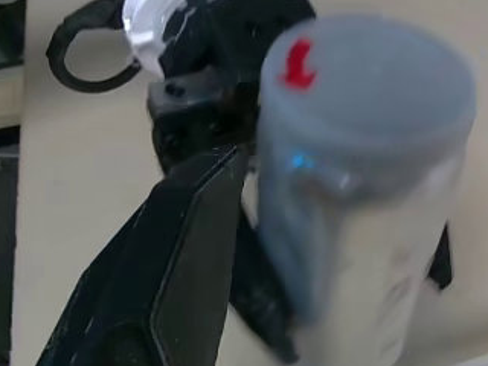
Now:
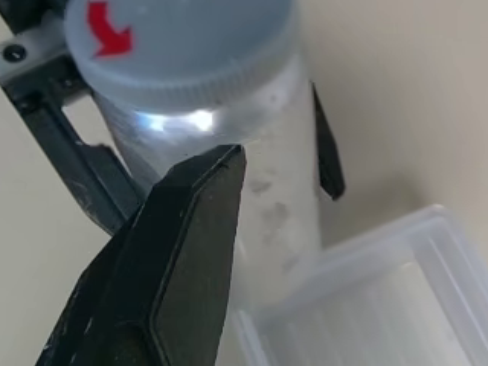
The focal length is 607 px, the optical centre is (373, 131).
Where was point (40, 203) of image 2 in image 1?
hidden
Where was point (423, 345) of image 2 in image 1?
out of view
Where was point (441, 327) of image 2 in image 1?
out of view
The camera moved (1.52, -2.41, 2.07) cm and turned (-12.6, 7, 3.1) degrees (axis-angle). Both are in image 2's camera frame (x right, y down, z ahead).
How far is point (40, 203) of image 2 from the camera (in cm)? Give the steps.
In image 1: hidden, so can't triangulate
Depth by eye ≈ 29.3 cm
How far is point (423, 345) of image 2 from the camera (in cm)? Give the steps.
In image 1: out of view, so can't triangulate
Depth by eye ≈ 27.8 cm
